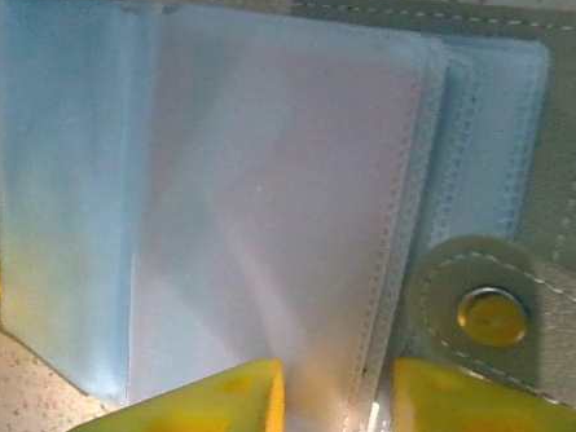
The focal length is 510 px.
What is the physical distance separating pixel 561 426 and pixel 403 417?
0.077 ft

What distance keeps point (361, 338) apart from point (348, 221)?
2.2 cm

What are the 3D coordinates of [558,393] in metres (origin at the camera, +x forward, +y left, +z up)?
(0.080, -0.044, -0.029)

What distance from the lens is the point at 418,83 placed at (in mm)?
83

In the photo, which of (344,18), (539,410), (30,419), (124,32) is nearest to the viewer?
(539,410)

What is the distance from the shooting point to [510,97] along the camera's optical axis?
7.9 cm

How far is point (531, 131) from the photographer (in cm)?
7.9

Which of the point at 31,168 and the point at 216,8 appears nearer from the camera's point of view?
the point at 216,8

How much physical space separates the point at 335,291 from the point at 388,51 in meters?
0.04

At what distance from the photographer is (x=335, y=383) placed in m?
0.10

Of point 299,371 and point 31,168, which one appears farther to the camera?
point 31,168

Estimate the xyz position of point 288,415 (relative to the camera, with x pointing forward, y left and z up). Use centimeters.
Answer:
(10.8, 0.0, -4.2)

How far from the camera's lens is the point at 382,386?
0.316ft

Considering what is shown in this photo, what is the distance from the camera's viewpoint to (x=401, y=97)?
0.276 ft

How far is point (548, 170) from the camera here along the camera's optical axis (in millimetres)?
78

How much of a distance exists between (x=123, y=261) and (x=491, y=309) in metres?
0.09

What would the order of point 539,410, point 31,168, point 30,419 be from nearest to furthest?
point 539,410
point 31,168
point 30,419

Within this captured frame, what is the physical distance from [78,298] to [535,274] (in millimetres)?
114

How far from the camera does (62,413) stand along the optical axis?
0.16 meters

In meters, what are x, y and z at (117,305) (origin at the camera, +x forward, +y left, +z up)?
(0.132, 0.043, -0.022)

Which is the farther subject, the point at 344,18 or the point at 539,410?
the point at 344,18

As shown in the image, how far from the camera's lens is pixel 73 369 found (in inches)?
5.81
